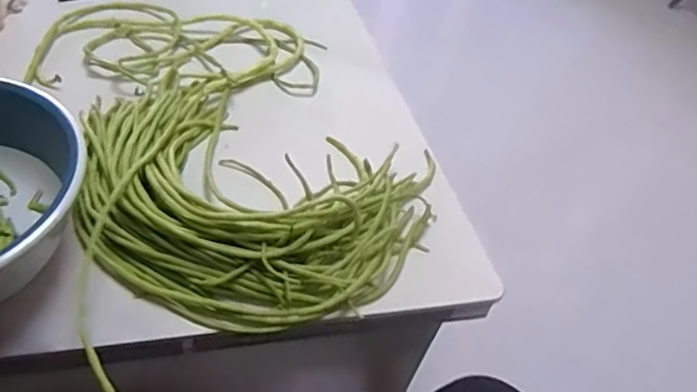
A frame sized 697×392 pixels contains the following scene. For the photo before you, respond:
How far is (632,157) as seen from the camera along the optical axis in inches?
92.75

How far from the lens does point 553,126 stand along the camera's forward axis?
2.651 metres

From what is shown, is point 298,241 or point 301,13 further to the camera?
point 301,13

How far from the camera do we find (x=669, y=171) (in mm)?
2230

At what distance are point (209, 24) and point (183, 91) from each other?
176 mm

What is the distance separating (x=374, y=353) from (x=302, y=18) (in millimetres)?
848

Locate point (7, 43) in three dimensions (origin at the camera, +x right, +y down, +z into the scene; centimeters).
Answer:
(-54.0, -24.2, 84.7)

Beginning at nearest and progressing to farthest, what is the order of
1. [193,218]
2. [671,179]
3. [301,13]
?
[193,218], [301,13], [671,179]

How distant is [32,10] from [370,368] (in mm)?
778

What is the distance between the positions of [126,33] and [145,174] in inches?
15.03

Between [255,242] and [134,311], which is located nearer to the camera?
[255,242]

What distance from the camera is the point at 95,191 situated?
2.086 feet

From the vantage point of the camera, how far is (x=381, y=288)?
638 millimetres

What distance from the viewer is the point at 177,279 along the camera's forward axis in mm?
588

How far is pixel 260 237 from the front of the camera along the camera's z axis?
0.591 m

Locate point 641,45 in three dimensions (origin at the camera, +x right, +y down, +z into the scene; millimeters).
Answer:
(1056, -560, 2357)

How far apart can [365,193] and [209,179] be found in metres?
0.188

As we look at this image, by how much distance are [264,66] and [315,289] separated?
37.6 centimetres

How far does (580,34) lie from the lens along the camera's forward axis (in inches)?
100.83

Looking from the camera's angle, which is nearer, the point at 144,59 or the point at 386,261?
the point at 386,261

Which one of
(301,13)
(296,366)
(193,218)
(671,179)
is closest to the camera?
(193,218)

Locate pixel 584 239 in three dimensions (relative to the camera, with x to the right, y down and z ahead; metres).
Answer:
(0.904, 0.172, 2.498)

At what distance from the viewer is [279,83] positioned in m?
0.858
